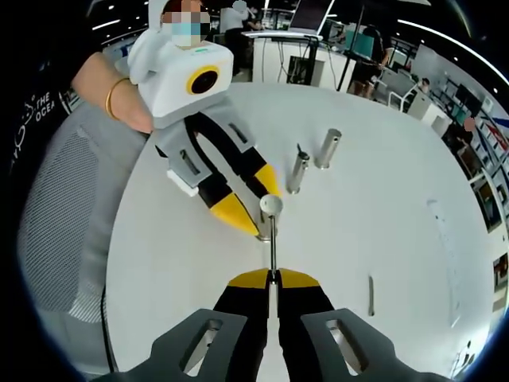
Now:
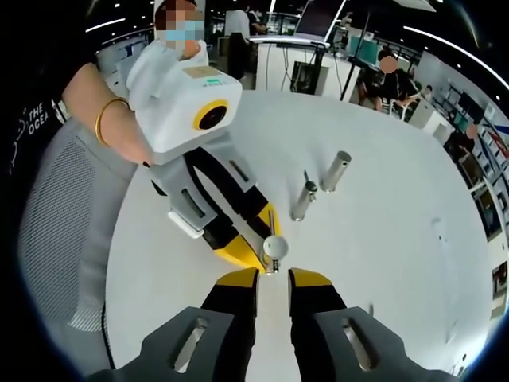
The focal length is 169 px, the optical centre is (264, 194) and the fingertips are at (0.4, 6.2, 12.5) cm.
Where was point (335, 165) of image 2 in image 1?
[327, 142]
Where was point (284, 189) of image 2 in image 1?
[281, 167]
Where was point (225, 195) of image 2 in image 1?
[224, 156]
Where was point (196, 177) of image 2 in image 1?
[195, 139]
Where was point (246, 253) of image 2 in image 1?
[239, 212]
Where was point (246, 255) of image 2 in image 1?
[240, 215]
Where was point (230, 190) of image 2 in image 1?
[228, 151]
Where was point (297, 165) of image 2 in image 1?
[293, 144]
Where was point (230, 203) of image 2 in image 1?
[229, 164]
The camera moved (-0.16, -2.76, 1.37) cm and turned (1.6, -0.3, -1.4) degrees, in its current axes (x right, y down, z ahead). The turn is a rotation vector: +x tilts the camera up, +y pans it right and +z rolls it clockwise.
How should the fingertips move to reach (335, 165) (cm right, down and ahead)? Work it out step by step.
In image 1: (327, 142)
Lens distortion: too large to triangulate
Depth ≈ 20.1 cm
Right of the camera ≈ 9.1 cm
Down from the camera ≈ -3.7 cm
Offset = (right, down, depth) - fingertips = (9.1, -3.7, 20.1) - (0.4, 6.2, 12.5) = (8.7, -9.9, 7.6) cm
Is that point where the fingertips would close? no
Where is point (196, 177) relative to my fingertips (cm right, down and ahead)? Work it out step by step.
In image 1: (195, 139)
Lens distortion: too large to triangulate
Depth ≈ 13.2 cm
Right of the camera ≈ -5.7 cm
Down from the camera ≈ -1.4 cm
Offset = (right, down, depth) - fingertips = (-5.7, -1.4, 13.2) - (0.4, 6.2, 12.5) = (-6.1, -7.6, 0.7) cm
Is that point where the fingertips would close? no
